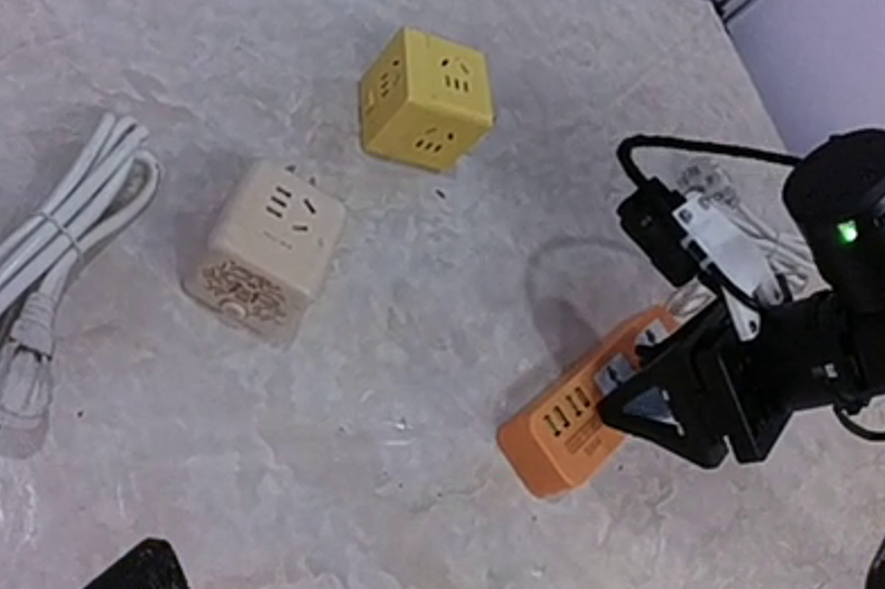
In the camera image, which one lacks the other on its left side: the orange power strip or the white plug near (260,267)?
the white plug
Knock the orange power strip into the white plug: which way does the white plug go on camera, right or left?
left
